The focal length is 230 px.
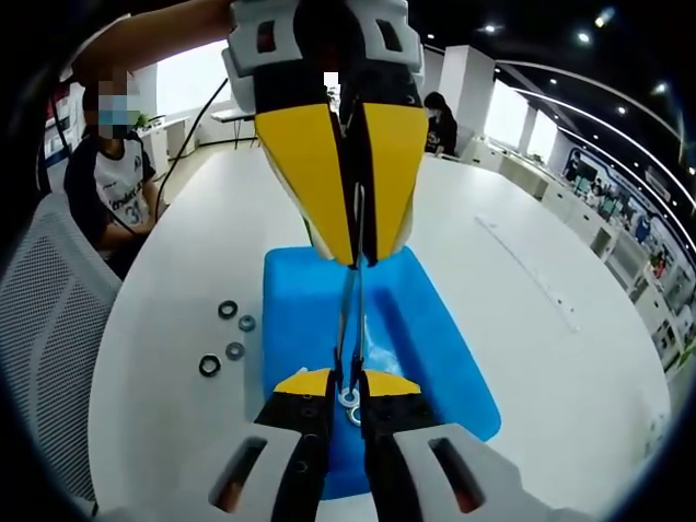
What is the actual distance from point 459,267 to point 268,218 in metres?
0.264

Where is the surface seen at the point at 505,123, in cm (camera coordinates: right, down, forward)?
(337.2, -302.0, 349.6)

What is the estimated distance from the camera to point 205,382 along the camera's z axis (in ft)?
0.432

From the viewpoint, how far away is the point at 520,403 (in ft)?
0.447

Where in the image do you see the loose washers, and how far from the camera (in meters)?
[235,352], 0.157 meters

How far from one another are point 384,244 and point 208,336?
0.174 metres

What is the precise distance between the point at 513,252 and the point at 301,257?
14.14 inches

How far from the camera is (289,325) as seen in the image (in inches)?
7.17

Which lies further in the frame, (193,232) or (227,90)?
(227,90)

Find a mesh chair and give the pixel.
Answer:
(42, 327)

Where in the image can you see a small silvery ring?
(350, 398)

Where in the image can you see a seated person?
[107, 185]

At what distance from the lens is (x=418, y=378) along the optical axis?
0.156 metres

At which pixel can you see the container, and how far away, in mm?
[436, 349], 150 mm

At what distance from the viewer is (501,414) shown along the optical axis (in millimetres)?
131

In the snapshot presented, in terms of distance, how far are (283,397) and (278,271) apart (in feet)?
0.379

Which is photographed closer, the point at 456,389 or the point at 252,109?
the point at 252,109

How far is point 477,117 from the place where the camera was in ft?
10.868

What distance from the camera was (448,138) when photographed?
6.127 feet

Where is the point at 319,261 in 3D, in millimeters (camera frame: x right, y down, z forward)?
(-23, 0, 186)

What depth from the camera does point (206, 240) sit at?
255 millimetres

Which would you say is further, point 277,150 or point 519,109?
point 519,109
